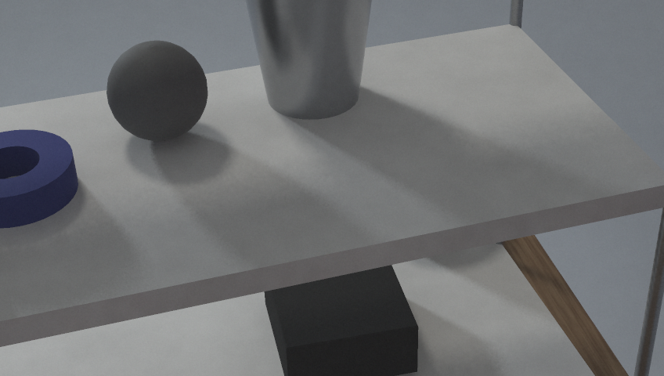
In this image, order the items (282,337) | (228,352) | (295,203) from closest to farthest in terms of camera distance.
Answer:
(295,203) → (282,337) → (228,352)

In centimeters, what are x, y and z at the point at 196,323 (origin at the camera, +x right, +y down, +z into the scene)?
(-9.6, 9.6, 78.1)

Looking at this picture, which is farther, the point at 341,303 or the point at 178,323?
the point at 178,323

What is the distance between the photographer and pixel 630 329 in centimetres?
175.0

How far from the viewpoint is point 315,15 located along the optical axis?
23.64 inches

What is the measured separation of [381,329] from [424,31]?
1.995 meters

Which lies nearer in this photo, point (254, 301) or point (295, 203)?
point (295, 203)

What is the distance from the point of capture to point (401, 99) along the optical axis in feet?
2.184

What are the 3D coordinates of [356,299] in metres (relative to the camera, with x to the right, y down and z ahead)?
(0.016, 0.074, 0.734)

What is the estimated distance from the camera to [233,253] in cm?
54.4

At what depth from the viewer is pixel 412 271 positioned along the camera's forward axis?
823mm

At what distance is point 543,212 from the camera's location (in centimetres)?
56.8

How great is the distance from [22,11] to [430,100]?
2334 millimetres

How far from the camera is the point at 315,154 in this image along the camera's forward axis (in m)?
0.617

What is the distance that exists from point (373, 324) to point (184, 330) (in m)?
0.146

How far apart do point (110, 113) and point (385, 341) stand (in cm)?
22.7

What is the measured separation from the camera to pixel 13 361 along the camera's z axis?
755mm
